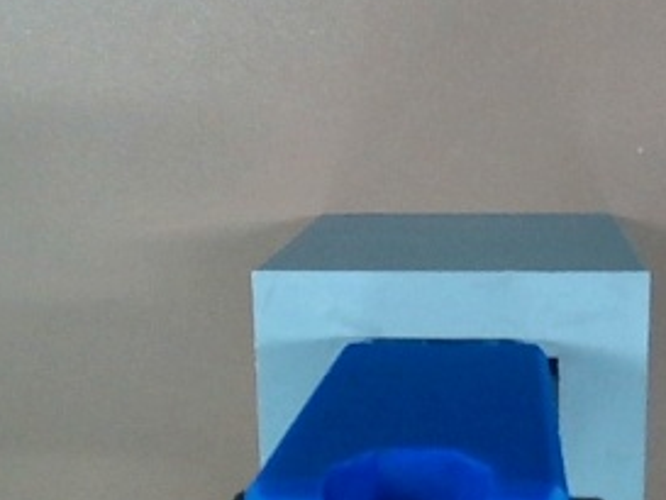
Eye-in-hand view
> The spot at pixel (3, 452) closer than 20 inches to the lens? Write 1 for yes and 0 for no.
1
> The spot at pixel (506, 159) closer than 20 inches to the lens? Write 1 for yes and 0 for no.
1
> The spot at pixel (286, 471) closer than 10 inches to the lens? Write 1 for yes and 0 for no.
1
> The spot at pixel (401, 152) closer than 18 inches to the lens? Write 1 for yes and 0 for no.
1
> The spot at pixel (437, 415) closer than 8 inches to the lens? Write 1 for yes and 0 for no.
1
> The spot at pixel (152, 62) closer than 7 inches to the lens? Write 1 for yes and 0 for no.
0
